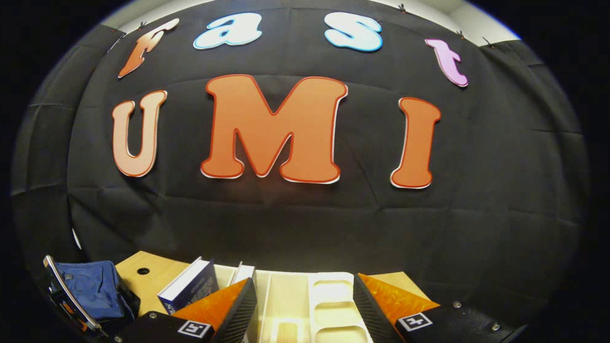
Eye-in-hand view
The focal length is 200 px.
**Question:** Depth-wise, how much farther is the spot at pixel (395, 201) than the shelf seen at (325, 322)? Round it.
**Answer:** about 27 cm

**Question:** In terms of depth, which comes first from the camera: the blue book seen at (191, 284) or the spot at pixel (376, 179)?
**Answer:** the blue book seen at (191, 284)

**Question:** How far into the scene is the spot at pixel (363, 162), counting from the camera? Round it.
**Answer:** about 48 cm

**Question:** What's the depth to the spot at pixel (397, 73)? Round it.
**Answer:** about 46 cm

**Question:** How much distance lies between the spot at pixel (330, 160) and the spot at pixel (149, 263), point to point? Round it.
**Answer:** about 77 cm

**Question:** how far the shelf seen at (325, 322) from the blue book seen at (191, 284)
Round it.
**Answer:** about 23 cm

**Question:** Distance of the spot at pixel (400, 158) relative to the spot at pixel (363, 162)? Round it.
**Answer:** about 11 cm

